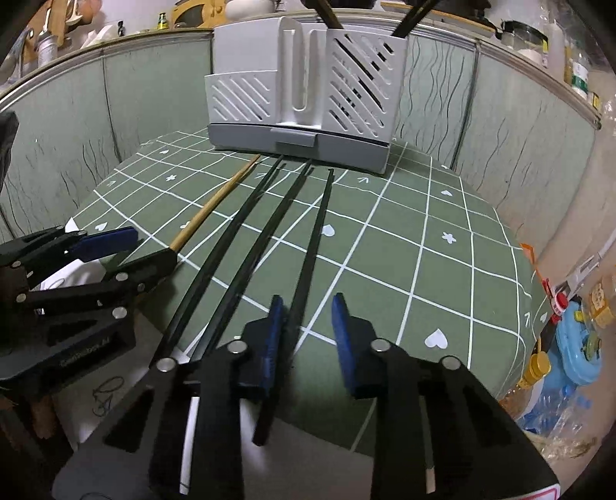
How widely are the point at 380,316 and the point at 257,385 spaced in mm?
86

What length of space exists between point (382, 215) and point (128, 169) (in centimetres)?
34.1

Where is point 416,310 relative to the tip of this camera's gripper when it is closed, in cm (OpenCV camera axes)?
(6.7, 0.3, 0.0)

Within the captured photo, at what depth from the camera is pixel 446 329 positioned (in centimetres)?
11.9

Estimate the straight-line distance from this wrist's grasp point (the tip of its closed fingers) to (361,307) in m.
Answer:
0.031

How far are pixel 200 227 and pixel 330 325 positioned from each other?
124mm

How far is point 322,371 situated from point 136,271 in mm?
114

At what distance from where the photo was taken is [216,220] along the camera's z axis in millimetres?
181

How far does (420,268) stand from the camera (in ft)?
0.507

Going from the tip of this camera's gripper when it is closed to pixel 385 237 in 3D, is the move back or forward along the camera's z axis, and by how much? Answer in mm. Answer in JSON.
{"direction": "forward", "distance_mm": 47}

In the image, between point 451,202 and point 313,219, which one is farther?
point 451,202

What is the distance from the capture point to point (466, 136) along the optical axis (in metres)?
0.464

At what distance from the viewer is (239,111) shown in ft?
0.831

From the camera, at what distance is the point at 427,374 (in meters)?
0.064

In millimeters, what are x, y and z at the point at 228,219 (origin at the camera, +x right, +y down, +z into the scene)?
(-62, -21, 182)

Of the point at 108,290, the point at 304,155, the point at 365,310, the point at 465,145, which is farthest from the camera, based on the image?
the point at 465,145

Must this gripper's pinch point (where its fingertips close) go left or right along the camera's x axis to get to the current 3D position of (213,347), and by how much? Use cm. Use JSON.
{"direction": "left", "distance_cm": 4.9}

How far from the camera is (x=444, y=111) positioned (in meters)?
0.464

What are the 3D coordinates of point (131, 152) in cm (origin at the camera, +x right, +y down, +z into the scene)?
(-57.8, -31.1, 58.3)

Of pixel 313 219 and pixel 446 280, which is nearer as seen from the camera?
pixel 446 280

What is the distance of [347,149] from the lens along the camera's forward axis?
0.243m

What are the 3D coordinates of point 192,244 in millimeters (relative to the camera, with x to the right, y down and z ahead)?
(-83, -1, 160)

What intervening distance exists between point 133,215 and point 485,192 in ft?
2.490

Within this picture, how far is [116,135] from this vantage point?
50.2 cm

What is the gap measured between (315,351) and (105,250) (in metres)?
0.161

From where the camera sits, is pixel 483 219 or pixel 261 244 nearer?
pixel 261 244

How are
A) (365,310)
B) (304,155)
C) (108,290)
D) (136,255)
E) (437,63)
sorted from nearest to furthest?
1. (108,290)
2. (365,310)
3. (136,255)
4. (304,155)
5. (437,63)
